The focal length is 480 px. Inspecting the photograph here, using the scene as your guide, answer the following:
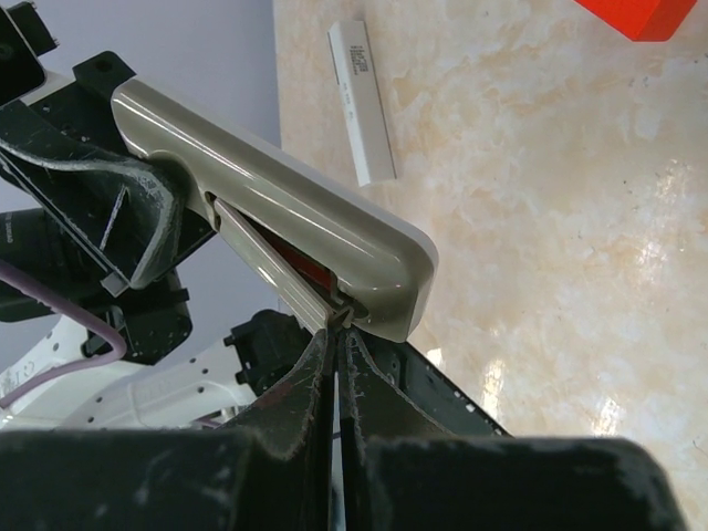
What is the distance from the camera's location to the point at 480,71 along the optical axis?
330 millimetres

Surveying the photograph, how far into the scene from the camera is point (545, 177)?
0.980 ft

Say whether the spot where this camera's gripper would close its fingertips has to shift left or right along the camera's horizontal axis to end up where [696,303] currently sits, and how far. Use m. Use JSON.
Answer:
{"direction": "right", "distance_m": 0.173}

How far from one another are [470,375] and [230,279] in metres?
0.52

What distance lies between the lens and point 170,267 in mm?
231

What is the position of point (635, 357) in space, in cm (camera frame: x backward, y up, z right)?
(-26.7, -5.2, 15.8)

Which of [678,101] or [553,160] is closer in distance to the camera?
[678,101]

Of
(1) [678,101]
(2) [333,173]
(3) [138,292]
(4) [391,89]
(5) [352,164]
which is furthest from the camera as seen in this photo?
(2) [333,173]

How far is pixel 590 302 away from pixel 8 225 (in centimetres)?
34.8

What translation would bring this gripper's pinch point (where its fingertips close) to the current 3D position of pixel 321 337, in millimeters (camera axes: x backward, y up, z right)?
(18, 2, -4)

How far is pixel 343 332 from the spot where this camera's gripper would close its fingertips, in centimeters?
1.4

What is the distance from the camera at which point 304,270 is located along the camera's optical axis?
15.4 cm

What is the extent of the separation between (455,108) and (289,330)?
0.29m

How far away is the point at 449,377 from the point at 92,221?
32.8 cm

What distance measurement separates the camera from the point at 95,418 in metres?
0.46

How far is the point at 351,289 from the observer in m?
0.14

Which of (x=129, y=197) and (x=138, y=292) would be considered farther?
(x=138, y=292)

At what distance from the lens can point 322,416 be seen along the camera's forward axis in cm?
8.1

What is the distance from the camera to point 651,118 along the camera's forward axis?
0.770 ft

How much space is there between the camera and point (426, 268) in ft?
0.43

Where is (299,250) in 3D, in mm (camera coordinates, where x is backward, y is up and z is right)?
(-152, 5, -17)

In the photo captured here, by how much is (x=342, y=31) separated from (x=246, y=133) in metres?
0.33

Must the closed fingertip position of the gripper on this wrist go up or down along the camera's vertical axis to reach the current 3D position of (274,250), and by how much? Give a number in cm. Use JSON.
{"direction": "up", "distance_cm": 2.6}

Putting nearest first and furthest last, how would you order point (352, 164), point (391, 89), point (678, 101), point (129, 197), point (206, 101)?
point (129, 197), point (678, 101), point (391, 89), point (352, 164), point (206, 101)

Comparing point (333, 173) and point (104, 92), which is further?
point (333, 173)

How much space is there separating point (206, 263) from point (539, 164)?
0.61 metres

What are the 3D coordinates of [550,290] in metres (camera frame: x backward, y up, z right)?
(-0.314, -0.016, 0.129)
